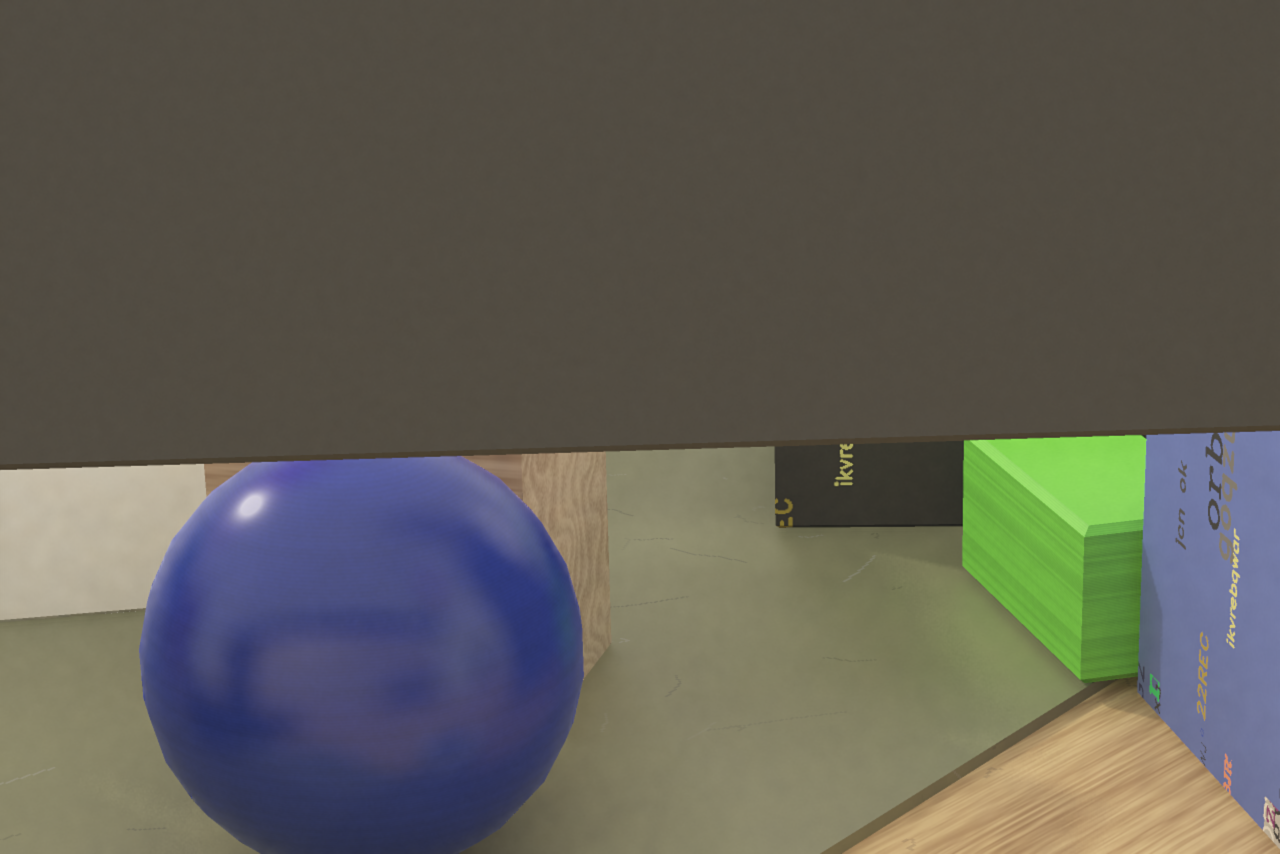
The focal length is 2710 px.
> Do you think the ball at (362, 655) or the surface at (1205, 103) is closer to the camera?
surface at (1205, 103)
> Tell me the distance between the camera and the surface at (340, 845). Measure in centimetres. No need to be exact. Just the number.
39
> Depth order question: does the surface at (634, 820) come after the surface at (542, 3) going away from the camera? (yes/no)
yes
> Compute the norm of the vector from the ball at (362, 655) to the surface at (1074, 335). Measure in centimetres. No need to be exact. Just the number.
13
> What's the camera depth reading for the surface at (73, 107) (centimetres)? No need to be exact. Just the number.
28
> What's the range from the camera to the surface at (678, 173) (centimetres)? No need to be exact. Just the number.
28
